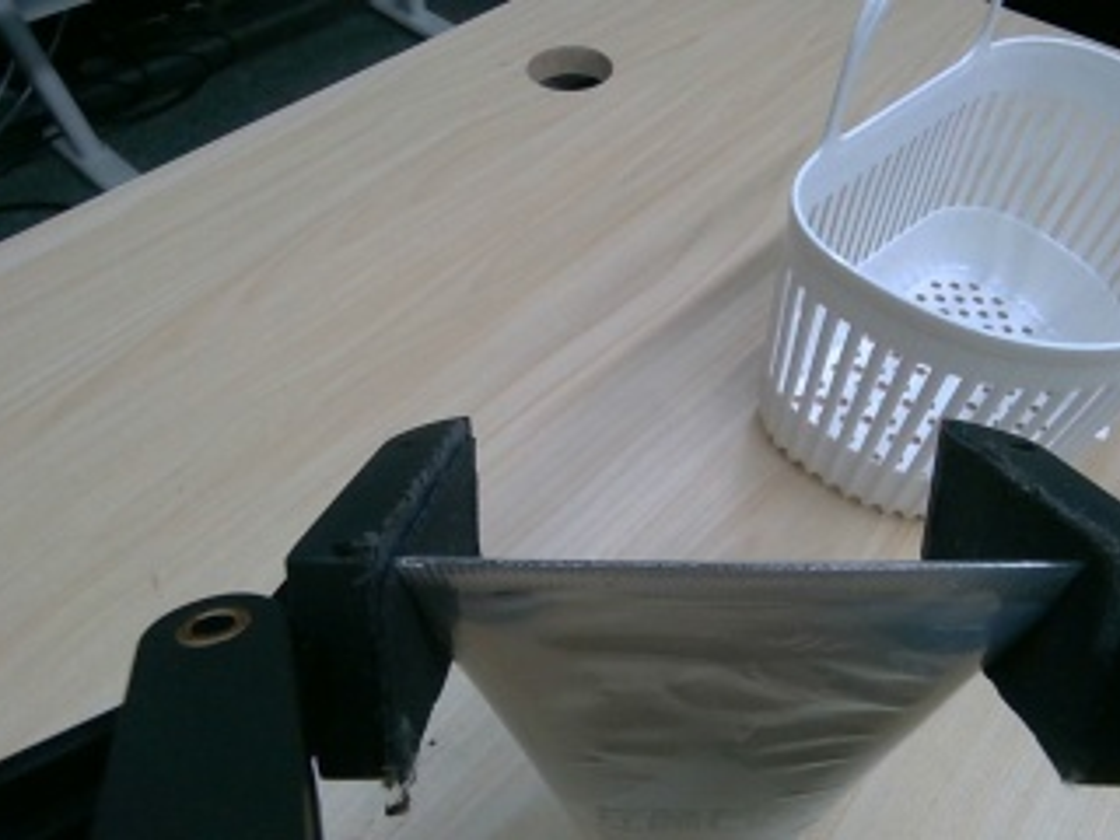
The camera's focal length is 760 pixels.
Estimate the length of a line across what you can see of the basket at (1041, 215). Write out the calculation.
Real size ≈ 17.4 cm
Edge pixels: (916, 511), (1101, 50)
Size in pixels = √((1101 − 916)² + (511 − 50)²) = 497 px
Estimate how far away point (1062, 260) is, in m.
0.308
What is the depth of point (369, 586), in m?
0.065
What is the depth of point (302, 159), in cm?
38.1
